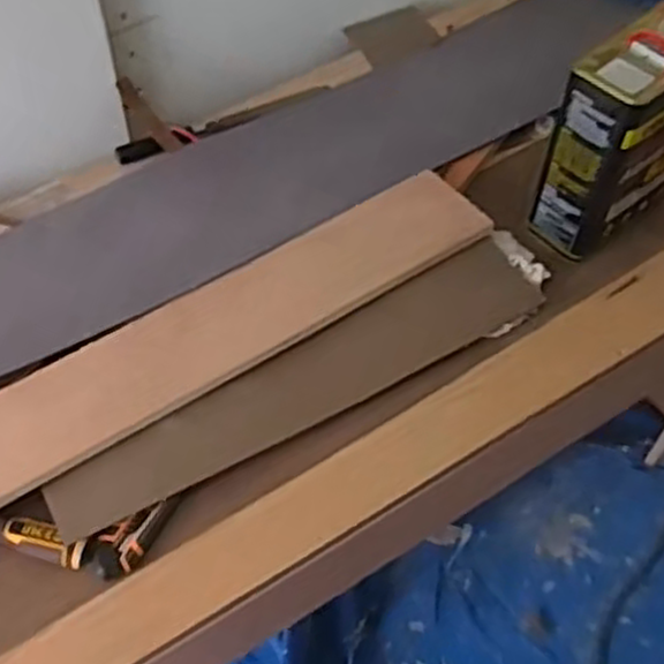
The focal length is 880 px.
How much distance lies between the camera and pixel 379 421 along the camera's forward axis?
931 millimetres

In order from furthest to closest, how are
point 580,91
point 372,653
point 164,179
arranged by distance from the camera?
point 372,653 → point 164,179 → point 580,91

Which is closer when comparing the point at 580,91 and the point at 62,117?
the point at 580,91

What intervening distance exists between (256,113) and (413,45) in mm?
267

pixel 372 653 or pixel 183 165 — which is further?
pixel 372 653

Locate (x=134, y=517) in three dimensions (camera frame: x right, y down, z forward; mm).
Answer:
(-192, 180, 842)

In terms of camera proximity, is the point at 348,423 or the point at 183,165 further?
the point at 183,165

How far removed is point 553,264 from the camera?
1046 mm

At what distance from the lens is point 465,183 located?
3.701 feet

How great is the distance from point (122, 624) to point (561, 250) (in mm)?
646

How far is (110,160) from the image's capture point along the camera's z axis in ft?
3.707

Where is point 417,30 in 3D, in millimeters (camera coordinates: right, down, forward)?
(125, -444, 1305)

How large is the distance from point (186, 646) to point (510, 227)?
1.990ft

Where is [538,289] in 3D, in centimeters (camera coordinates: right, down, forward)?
(22.8, -4.7, 100.2)

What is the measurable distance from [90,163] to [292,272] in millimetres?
338

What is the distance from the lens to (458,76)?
1212 mm

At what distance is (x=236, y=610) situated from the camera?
828 mm

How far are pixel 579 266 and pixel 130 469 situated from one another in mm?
559

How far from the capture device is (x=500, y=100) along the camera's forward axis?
116.7cm

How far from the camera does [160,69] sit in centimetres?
117.4

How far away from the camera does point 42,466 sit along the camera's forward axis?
0.857 metres

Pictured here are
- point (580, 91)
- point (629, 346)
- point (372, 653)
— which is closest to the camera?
point (580, 91)

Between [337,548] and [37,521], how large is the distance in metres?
0.295
